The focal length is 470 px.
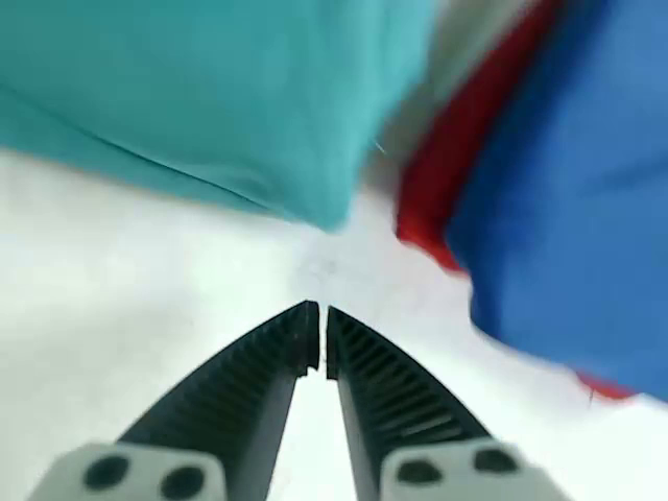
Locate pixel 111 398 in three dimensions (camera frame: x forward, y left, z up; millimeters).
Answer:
(157, 77, -49)

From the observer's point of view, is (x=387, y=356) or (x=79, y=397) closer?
(x=387, y=356)

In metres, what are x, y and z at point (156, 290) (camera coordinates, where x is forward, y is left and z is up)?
(0.156, 0.062, -0.013)

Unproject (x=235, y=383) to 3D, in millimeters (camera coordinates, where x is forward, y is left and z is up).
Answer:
(99, 23, -28)

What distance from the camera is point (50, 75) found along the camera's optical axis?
137 millimetres

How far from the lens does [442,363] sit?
0.186 meters

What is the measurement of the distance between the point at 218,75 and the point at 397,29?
0.059 meters

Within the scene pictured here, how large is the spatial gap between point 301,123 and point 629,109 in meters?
0.090

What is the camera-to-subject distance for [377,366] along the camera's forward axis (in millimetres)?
106

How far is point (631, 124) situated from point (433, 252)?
0.061 metres

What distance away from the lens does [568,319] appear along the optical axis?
122 mm

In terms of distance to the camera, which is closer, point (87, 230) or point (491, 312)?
point (491, 312)

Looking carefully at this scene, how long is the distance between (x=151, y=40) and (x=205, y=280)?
7.5cm

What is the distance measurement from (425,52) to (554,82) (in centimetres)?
5.4

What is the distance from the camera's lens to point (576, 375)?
0.203m

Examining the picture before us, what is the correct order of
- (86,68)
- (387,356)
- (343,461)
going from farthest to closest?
(343,461) → (86,68) → (387,356)

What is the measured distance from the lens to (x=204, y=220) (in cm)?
15.6

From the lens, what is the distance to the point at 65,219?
0.146 m

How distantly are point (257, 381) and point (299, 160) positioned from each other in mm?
73

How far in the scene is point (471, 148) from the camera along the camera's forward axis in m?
0.138

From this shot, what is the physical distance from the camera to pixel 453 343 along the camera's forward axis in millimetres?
186

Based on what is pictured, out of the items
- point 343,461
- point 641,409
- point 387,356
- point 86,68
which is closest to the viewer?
point 387,356

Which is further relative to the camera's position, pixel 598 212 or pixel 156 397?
pixel 156 397
